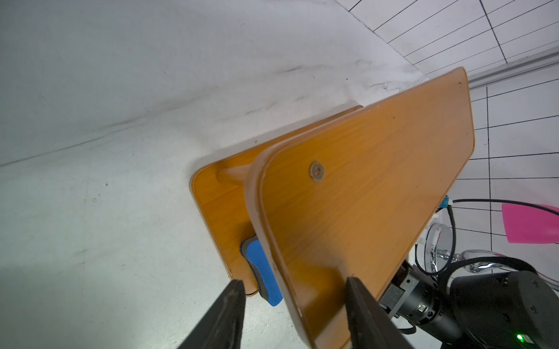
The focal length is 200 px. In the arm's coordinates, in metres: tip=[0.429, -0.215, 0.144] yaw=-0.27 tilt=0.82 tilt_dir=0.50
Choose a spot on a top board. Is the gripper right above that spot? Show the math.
Top board: at (378, 181)
Going straight down, the gripper lands at: (213, 237)
Offset right in the image ≈ 0.050 m
Offset up in the image ≈ 0.047 m
Image right, in the arm's axes = (cos(yaw), sin(yaw)) = (cos(-0.27), sin(-0.27)) = (0.964, -0.267)
Image up, in the arm's axes = (-sin(yaw), cos(yaw)) = (0.267, 0.964)
Move = offset right × image right + offset up × image up = 0.050 × (0.964, -0.267) + 0.047 × (0.267, 0.964) = (0.061, 0.032) m
Goal = tip + move = (0.429, -0.215) + (0.061, 0.032) = (0.490, -0.183) m
Distance to move = √(0.061² + 0.032²) = 0.069 m
Lined up (within 0.02 m)? 0.069 ≥ 0.02, so no
